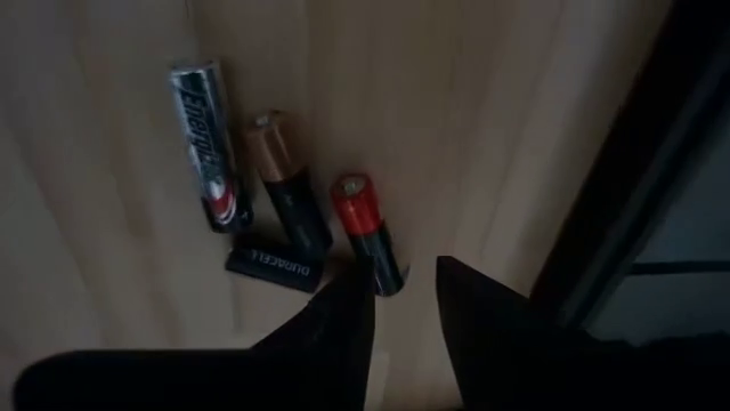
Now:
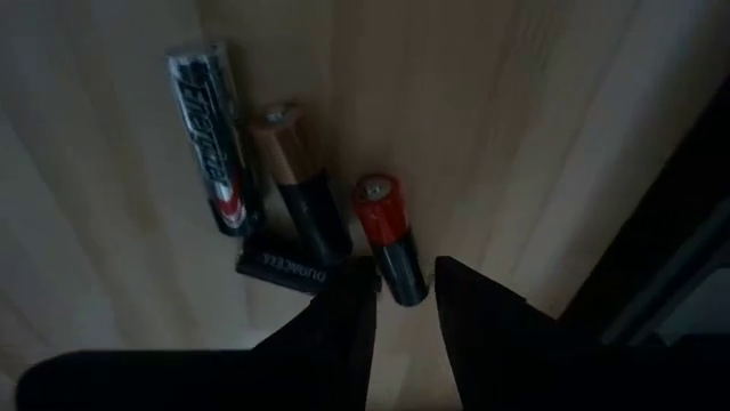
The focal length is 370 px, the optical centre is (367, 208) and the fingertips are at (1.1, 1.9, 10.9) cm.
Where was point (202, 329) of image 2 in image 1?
[189, 331]
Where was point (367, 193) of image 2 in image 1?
[345, 189]
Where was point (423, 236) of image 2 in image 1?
[396, 228]
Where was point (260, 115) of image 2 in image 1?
[249, 122]
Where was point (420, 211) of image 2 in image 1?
[391, 205]
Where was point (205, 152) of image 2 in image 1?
[201, 152]
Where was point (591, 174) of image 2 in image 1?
[537, 168]
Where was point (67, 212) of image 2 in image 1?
[59, 218]
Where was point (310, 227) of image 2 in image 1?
[294, 221]
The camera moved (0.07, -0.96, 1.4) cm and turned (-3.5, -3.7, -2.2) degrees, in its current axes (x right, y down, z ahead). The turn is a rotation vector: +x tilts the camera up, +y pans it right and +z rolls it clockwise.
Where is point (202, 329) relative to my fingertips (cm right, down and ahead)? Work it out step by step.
Same point in image 1: (189, 331)
Lens distortion: small
Without the rotation = (189, 331) rotated by (3.5, 3.7, 2.2) degrees = (216, 297)
Parallax in y = 297 - 329 = -32 px
Pixels from centre = 297 - 208 = 89 px
Depth = (focal length × move down - pixels from centre × move ahead) / parallax = (370 × (-0.96) - 89 × 1.4) / (-32) = (-355.2 - 124.6) / (-32) = -479.8 / (-32) = 15.0 cm
Right of the camera = (x - centre x) × depth / focal length = (202 - 367) × 15.0 / 370 = -6.7 cm
Down from the camera = (y - centre y) × depth / focal length = (329 - 208) × 15.0 / 370 = 4.9 cm
Offset = (right, down, depth) - fingertips = (-6.7, 4.9, 15.0) - (1.1, 1.9, 10.9) = (-7.8, 3.0, 4.1) cm
If I closed now, would that point be between the fingertips? no
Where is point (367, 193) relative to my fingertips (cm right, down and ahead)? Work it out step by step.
Same point in image 1: (345, 189)
Lens distortion: small
Without the rotation = (345, 189) rotated by (3.5, 3.7, 2.2) degrees = (370, 166)
Parallax in y = 166 - 193 = -27 px
Pixels from centre = 166 - 208 = -42 px
Depth = (focal length × move down - pixels from centre × move ahead) / parallax = (370 × (-0.96) - (-42) × 1.4) / (-27) = (-355.2 - (-58.8)) / (-27) = -296.4 / (-27) = 11.0 cm
Right of the camera = (x - centre x) × depth / focal length = (367 - 367) × 11.0 / 370 = 0.0 cm
Down from the camera = (y - centre y) × depth / focal length = (193 - 208) × 11.0 / 370 = -0.4 cm
Offset = (right, down, depth) - fingertips = (0.0, -0.4, 11.0) - (1.1, 1.9, 10.9) = (-1.1, -2.3, 0.1) cm
If I closed now, would that point be between the fingertips? no
